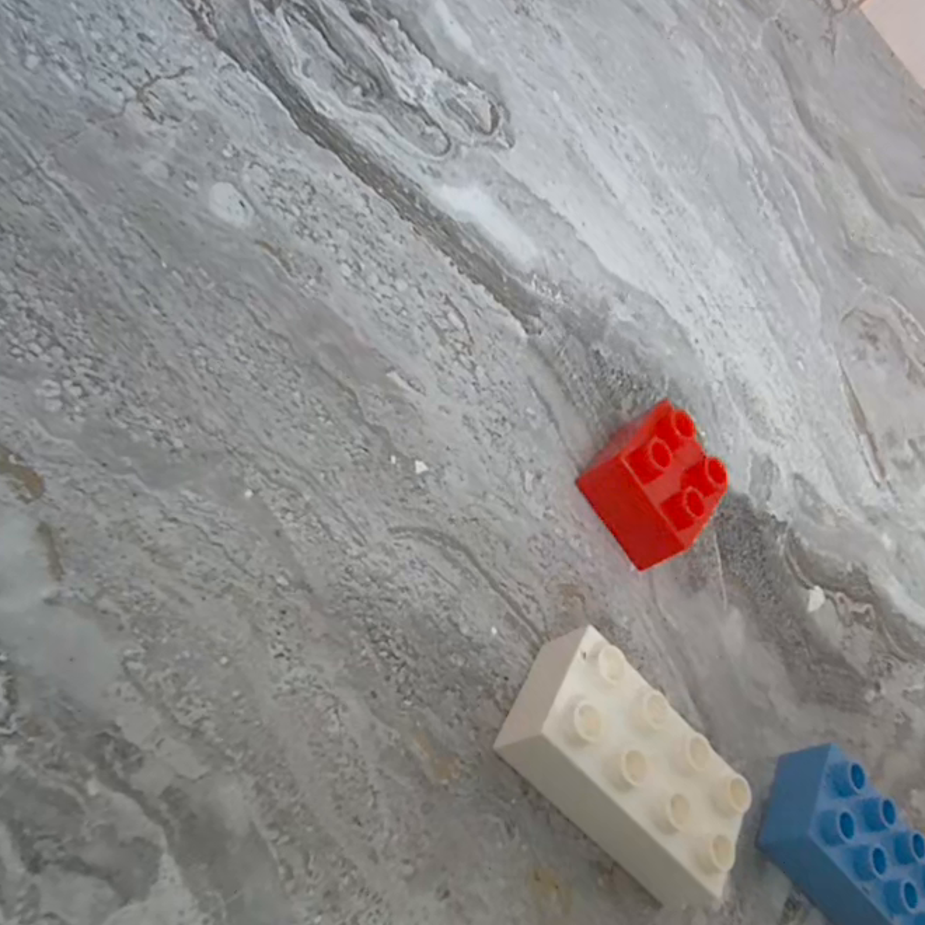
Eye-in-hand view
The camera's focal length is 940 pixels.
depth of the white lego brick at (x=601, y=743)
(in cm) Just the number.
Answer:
22
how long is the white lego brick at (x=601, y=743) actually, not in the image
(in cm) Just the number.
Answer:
7
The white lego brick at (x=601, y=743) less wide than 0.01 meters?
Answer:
nope
